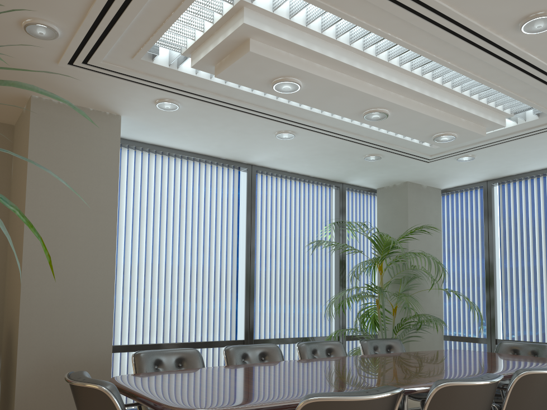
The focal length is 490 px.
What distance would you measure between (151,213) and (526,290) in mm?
5016

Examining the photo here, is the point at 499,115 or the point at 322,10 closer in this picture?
the point at 322,10

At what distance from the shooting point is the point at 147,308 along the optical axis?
5491mm

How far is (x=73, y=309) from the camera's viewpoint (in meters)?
4.32

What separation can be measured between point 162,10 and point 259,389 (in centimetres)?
237

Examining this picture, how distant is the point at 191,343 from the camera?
5636 millimetres

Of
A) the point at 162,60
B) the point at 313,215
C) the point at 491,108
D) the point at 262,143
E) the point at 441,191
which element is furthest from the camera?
the point at 441,191

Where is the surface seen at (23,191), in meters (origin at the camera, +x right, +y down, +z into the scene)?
(-2.21, -0.12, 4.39)

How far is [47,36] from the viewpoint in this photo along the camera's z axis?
342 centimetres

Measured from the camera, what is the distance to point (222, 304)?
6048 millimetres

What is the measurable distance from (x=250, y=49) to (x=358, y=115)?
1.37m

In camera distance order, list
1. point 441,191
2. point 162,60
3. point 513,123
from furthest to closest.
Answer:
point 441,191 → point 513,123 → point 162,60

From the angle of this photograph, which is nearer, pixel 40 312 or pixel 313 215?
pixel 40 312

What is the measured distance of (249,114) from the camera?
4.78m

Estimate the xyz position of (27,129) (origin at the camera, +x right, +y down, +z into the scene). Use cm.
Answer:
(-217, -66, 445)

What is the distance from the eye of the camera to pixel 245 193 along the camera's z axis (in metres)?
6.43

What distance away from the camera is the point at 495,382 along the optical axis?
8.77 feet

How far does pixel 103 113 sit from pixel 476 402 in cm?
399

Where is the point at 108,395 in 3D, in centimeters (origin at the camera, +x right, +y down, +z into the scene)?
(-81, 93, 232)

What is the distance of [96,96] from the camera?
4.46 m

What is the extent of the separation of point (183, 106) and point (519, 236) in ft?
16.1

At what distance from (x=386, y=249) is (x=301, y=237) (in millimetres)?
1207

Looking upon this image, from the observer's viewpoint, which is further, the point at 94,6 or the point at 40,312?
the point at 40,312
